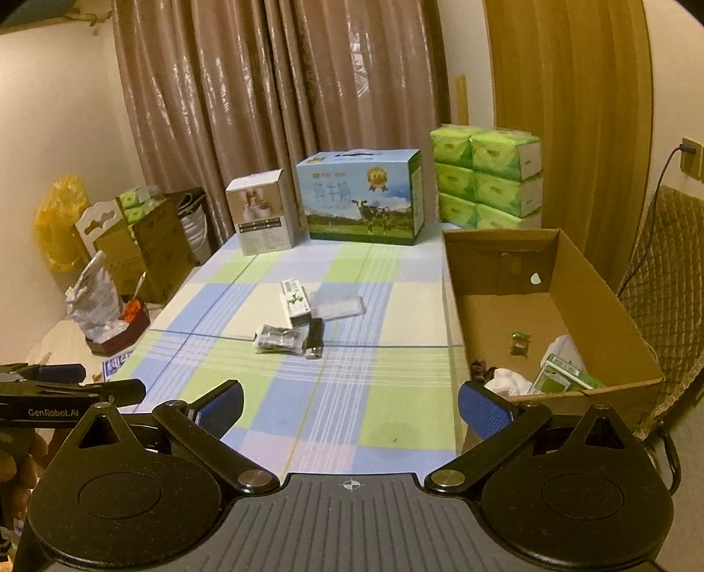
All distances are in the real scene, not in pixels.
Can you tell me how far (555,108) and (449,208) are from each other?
0.40 meters

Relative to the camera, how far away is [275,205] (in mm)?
741

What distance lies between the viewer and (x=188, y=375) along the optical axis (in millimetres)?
496

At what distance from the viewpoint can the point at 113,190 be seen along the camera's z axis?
5.248 feet

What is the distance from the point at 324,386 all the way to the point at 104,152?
6.880 feet

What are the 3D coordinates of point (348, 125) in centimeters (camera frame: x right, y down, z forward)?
(-1.4, -87.1, 143.2)

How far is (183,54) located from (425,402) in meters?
1.93

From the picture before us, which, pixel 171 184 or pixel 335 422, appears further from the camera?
pixel 171 184

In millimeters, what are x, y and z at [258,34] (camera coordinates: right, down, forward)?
(-445, -1293, 1134)

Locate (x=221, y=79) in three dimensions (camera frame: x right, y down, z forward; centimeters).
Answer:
(-67.1, -116.1, 131.4)

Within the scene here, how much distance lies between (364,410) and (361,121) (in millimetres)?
1396

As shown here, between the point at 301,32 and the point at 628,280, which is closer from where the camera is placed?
the point at 628,280

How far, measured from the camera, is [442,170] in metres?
0.74

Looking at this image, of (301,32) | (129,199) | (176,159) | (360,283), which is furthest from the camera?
(176,159)

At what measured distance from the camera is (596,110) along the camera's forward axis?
54.7cm

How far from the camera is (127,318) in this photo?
1.06m

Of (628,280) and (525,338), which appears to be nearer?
(525,338)

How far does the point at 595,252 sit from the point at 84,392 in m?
1.12

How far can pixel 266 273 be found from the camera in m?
0.73

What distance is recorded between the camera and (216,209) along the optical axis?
1.71 meters

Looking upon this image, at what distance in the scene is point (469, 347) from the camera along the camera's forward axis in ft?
1.53

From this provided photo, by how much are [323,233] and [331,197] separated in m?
0.10

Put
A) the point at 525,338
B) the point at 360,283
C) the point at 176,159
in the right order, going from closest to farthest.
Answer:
the point at 525,338
the point at 360,283
the point at 176,159
